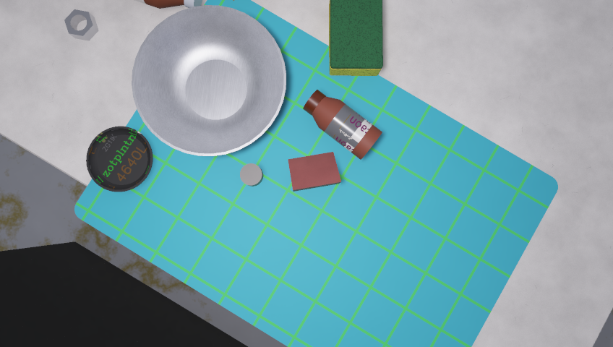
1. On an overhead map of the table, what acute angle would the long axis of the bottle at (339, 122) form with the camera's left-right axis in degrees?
38
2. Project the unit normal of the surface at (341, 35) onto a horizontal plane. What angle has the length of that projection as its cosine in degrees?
90
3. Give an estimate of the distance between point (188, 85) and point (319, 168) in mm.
198
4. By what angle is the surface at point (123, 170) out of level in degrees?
0
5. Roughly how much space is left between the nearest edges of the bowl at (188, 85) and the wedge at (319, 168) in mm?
56
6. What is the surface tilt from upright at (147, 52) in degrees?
28
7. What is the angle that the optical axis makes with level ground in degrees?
85
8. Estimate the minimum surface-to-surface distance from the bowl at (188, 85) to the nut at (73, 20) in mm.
88
